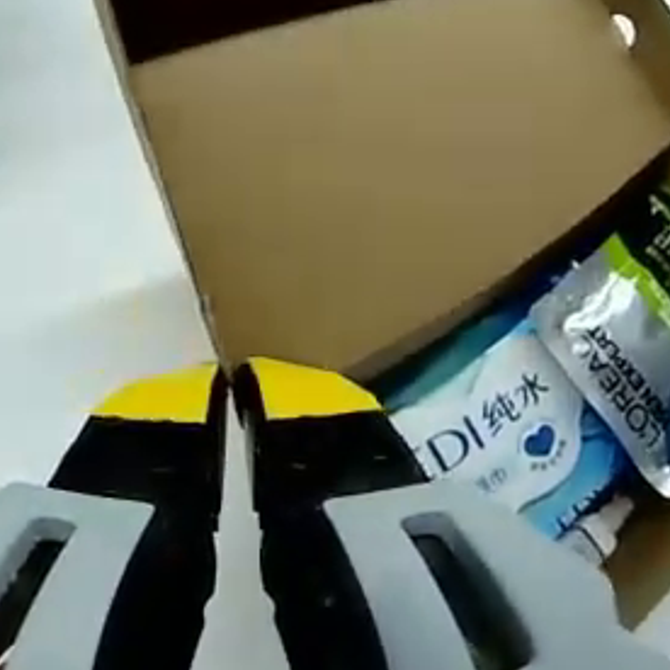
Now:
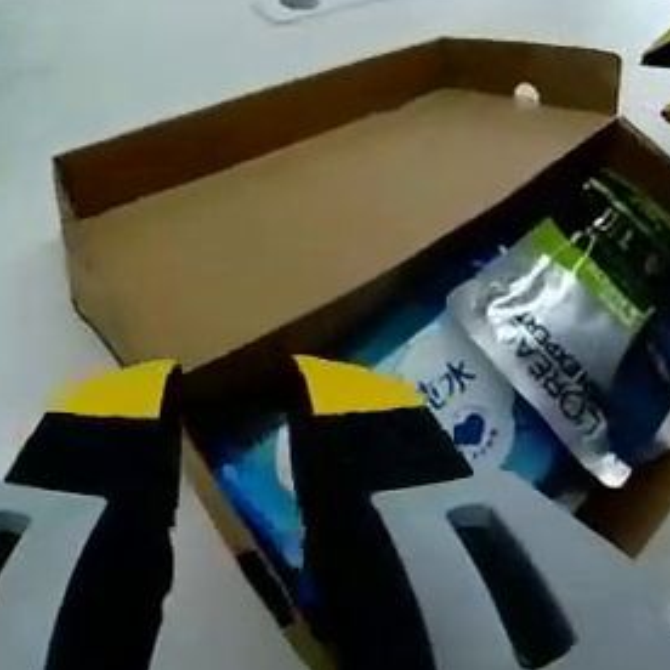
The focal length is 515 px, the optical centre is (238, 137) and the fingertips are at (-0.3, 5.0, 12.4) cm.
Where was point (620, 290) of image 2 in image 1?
out of view
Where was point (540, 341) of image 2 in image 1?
[610, 355]
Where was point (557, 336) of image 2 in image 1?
[624, 351]
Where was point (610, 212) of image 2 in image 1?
[668, 229]
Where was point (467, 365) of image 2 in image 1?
[541, 377]
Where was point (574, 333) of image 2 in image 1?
[639, 349]
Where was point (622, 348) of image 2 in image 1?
out of view
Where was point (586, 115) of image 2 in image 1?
[657, 119]
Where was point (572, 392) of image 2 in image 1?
[637, 406]
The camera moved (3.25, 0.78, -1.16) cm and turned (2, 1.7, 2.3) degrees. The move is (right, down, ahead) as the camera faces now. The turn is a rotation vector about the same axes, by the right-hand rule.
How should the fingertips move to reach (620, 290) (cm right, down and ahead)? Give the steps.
Same point in image 1: out of view, so can't triangulate
Depth ≈ 18.9 cm
Right of the camera ≈ 18.3 cm
Down from the camera ≈ 7.4 cm
Offset = (right, down, depth) − fingertips = (18.3, 7.4, 18.9) − (-0.3, 5.0, 12.4) = (18.6, 2.4, 6.5) cm
Between the fingers? no
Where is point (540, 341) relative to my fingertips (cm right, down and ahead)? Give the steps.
Same point in image 1: (610, 355)
Lens distortion: too large to triangulate
Depth ≈ 17.8 cm
Right of the camera ≈ 12.7 cm
Down from the camera ≈ 8.6 cm
Offset = (right, down, depth) − fingertips = (12.7, 8.6, 17.8) − (-0.3, 5.0, 12.4) = (13.0, 3.6, 5.4) cm
Between the fingers? no
